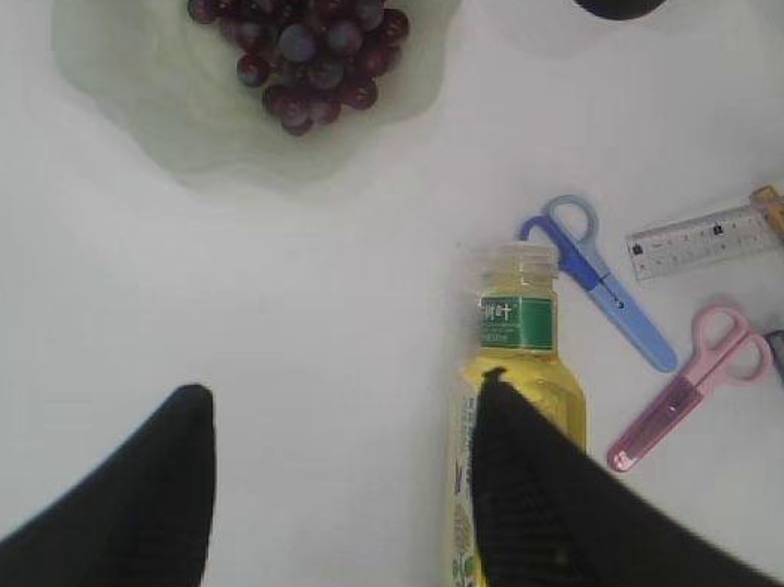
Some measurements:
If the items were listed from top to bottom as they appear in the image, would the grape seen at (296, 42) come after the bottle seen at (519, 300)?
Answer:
no
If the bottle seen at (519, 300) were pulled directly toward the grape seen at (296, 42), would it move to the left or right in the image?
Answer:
left
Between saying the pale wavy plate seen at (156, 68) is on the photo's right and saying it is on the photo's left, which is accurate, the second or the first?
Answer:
the second
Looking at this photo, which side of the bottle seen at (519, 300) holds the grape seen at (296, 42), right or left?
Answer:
left
